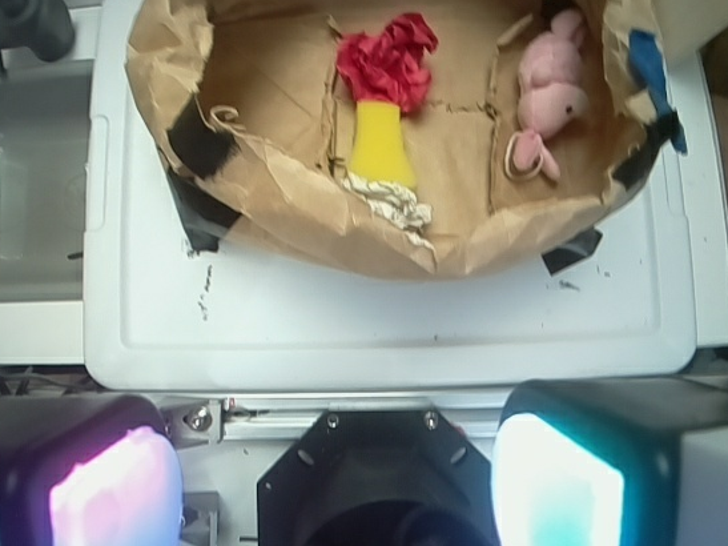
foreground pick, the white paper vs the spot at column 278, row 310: The white paper
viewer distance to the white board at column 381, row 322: 28.4 cm
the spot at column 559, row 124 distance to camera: 27.1 cm
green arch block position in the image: Green arch block not found
